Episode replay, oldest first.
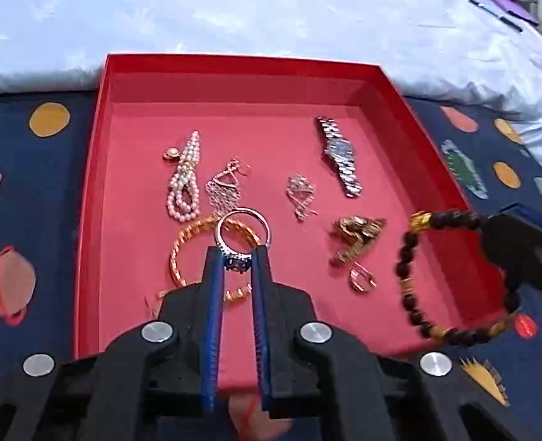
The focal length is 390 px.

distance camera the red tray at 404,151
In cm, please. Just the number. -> 30.5
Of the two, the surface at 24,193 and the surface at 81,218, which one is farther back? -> surface at 24,193
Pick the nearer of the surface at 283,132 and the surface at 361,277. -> surface at 361,277
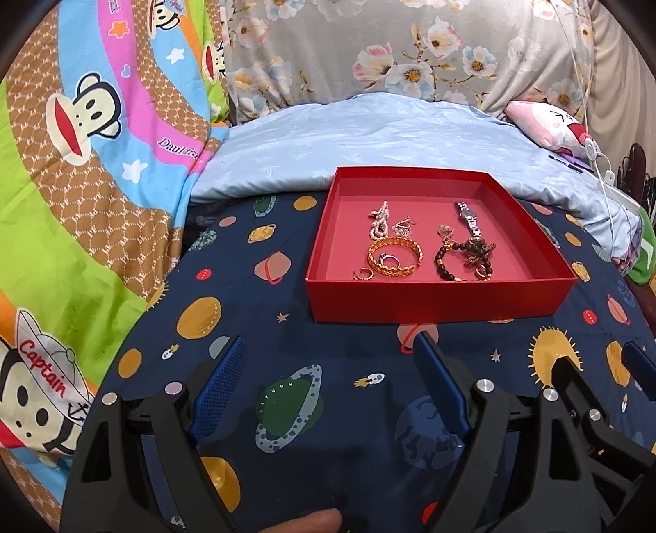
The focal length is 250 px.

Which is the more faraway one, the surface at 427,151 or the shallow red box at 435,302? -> surface at 427,151
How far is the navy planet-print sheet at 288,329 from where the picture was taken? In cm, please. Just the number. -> 20.6
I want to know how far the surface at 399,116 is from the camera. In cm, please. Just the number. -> 73.5
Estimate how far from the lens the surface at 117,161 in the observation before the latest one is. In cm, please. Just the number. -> 26.1
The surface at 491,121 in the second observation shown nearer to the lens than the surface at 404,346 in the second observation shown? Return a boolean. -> false
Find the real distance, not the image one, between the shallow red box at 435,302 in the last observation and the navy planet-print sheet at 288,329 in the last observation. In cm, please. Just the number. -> 12.1
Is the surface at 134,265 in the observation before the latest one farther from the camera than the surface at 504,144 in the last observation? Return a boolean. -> false
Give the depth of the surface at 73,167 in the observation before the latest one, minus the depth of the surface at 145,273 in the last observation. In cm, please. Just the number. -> -5.1
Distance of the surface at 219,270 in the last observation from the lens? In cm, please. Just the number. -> 27.6
